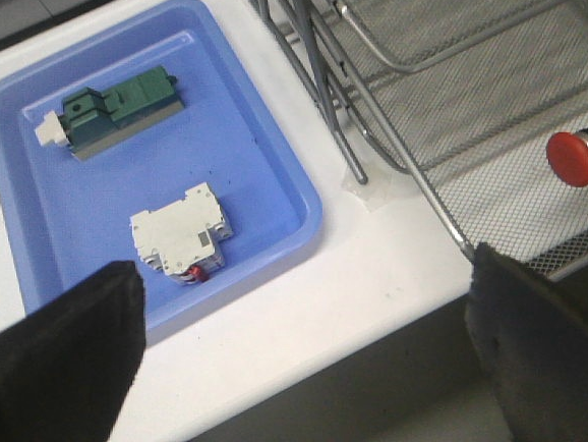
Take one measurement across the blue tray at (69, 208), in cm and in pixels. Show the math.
Actual size ≈ 26.1 cm
Edge pixels: (11, 246), (267, 109)
Size in pixels = sqrt((267 - 11)^2 + (246 - 109)^2) = 290 px
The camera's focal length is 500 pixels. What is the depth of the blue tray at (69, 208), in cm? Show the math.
Depth = focal length * actual size / size in pixels = 500 * 26.1 / 290 = 45.0 cm
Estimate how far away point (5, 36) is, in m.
0.599
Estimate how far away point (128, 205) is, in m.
0.485
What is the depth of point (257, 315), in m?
0.420
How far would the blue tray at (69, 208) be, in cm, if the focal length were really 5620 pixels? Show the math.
Depth = focal length * actual size / size in pixels = 5620 * 26.1 / 290 = 505.8 cm
